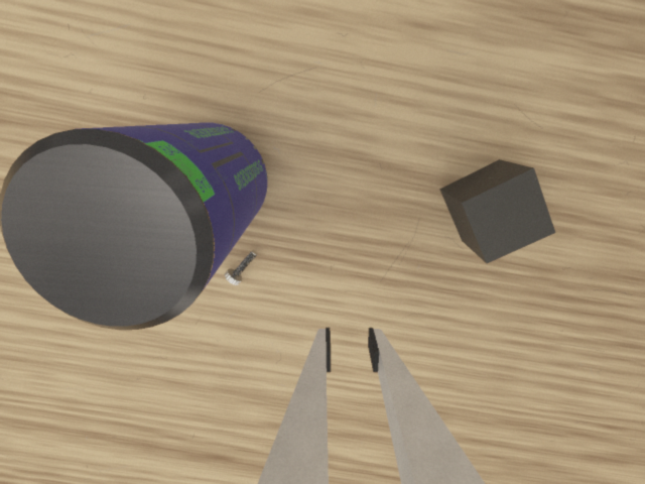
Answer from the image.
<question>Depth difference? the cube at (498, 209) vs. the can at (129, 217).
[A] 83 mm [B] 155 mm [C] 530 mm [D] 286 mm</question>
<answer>A</answer>
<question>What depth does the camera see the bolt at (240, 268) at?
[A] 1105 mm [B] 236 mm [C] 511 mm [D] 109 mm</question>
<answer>B</answer>
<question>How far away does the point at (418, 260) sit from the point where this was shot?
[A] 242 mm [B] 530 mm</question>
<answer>A</answer>
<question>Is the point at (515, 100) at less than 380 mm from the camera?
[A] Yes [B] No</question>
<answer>A</answer>
